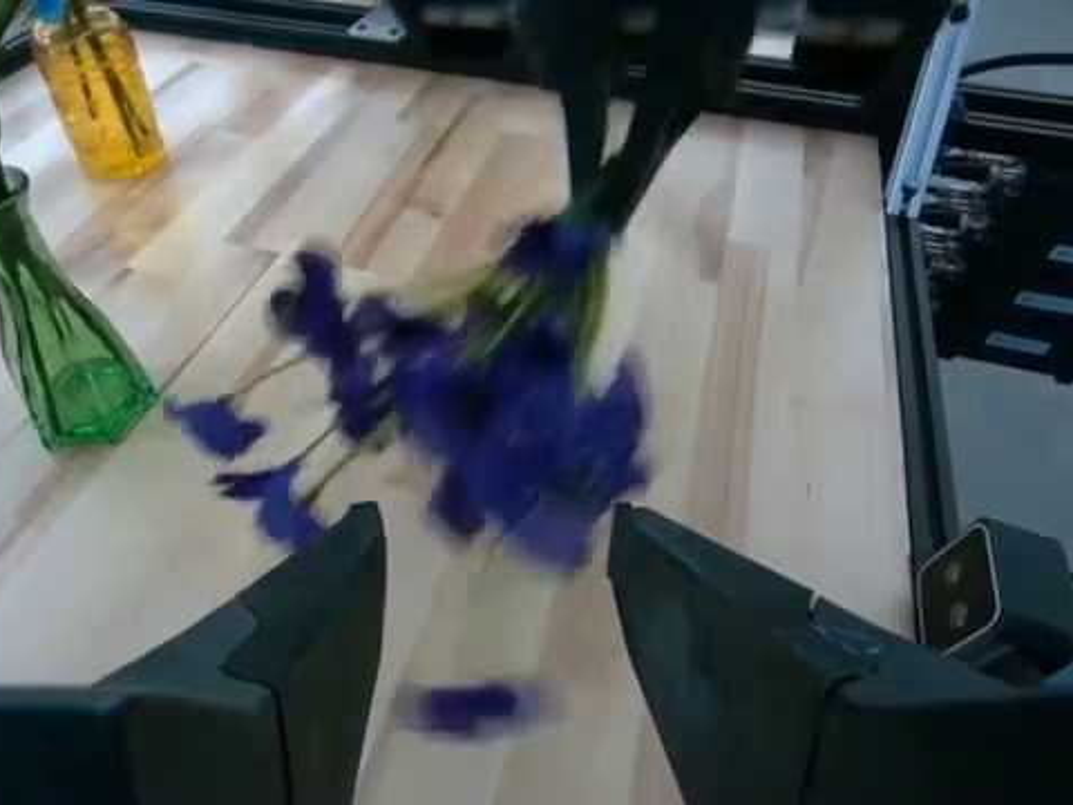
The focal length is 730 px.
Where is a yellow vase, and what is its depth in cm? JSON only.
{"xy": [86, 52], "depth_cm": 47.4}
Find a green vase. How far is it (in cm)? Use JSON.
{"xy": [81, 379], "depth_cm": 34.4}
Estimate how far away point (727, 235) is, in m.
0.471
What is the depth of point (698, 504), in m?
0.332
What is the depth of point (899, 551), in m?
0.316
